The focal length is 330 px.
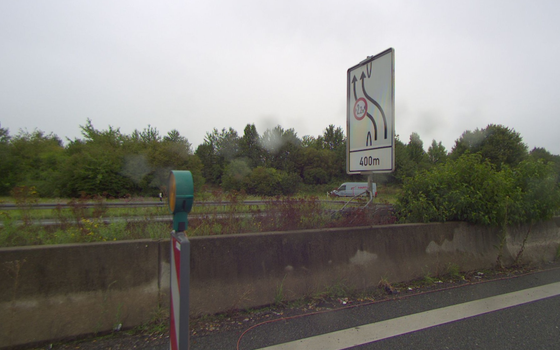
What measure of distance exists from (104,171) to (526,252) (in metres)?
31.4

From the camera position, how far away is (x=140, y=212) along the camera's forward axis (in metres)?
19.6

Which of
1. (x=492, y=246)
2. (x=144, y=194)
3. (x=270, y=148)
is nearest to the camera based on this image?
(x=492, y=246)

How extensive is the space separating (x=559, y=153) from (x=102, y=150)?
78626mm

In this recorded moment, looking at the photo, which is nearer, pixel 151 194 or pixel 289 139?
pixel 151 194

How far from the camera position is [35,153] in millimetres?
34664

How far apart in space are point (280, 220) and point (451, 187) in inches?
131

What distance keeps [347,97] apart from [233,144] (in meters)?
60.0

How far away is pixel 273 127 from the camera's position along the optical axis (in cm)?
6144

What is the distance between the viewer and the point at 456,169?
6.05 meters

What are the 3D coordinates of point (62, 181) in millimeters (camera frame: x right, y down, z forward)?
(-20399, 572, 31254)

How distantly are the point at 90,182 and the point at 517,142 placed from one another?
217 feet

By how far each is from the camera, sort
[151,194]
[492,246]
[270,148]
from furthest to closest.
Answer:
[270,148] > [151,194] > [492,246]

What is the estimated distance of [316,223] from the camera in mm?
4963

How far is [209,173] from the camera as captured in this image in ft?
210

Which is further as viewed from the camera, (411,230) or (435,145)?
(435,145)

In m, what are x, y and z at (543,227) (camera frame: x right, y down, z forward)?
(5.39, 1.03, 6.79)

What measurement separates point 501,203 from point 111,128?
3634 centimetres

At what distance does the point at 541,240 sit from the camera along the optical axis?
21.6 feet

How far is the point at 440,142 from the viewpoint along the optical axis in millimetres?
67147

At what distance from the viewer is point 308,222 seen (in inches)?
186

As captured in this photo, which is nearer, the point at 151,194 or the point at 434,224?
the point at 434,224

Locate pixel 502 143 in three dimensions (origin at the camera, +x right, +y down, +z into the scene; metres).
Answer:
(39.86, -5.38, 59.51)
